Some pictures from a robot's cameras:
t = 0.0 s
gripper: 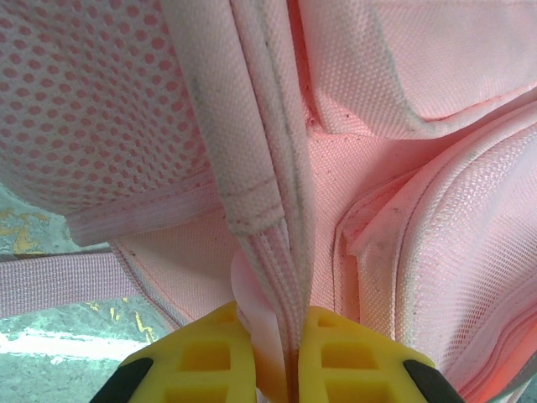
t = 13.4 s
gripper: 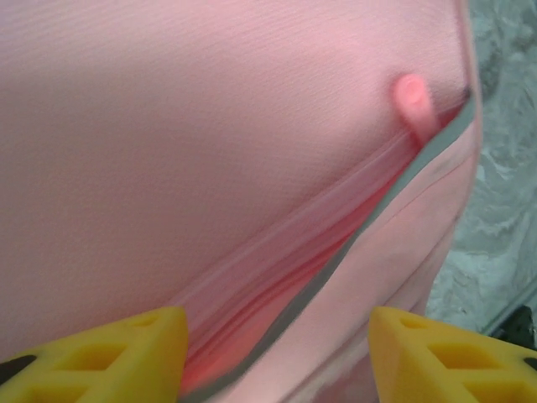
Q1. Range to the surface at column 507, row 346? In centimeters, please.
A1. approx. 6.7 cm

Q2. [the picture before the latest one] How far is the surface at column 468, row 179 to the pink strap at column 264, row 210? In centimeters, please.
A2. approx. 8.7 cm

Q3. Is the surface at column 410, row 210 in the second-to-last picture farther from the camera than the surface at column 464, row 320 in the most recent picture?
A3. no

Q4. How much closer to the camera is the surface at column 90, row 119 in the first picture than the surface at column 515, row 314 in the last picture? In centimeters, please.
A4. 39.4 cm

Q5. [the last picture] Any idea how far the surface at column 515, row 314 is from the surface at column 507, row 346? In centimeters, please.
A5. approx. 52.8 cm

